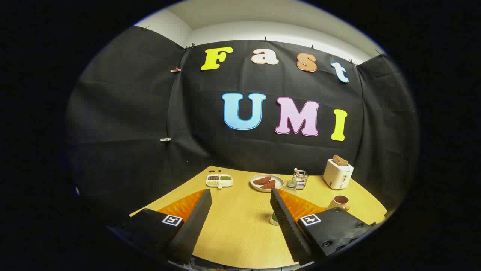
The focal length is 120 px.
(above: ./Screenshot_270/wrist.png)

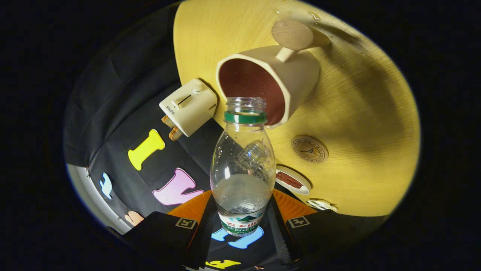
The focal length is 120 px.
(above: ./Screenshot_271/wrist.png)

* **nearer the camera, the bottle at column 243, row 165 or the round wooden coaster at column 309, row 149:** The bottle
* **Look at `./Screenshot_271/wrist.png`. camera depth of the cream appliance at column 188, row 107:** 13.5 inches
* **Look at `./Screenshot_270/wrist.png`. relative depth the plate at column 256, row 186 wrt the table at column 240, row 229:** 13.1 inches
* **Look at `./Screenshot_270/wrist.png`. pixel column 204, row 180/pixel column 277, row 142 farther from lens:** Pixel column 277, row 142
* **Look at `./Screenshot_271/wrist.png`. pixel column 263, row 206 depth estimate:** 4.1 inches
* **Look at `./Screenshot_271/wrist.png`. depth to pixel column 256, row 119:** 3.3 inches
